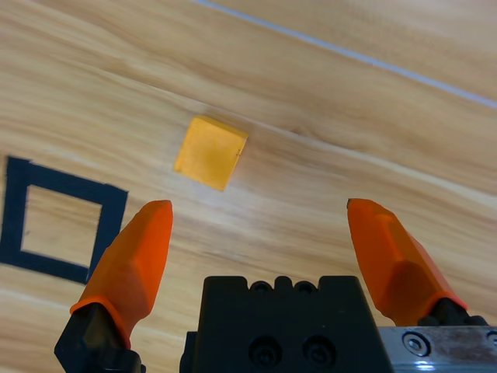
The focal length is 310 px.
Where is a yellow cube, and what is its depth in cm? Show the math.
Pixel: (213, 144)
Endpoints: (184, 141), (235, 162)
Span in pixels = √((235 − 184)² + (162 − 141)²) = 55 px
Actual span ≈ 3.8 cm
Distance from the camera = focal length × actual span / span in pixels = 310 × 3.8 / 55 = 21.4 cm
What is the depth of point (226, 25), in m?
0.217
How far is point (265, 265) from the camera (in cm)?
27.1
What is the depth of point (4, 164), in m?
0.248
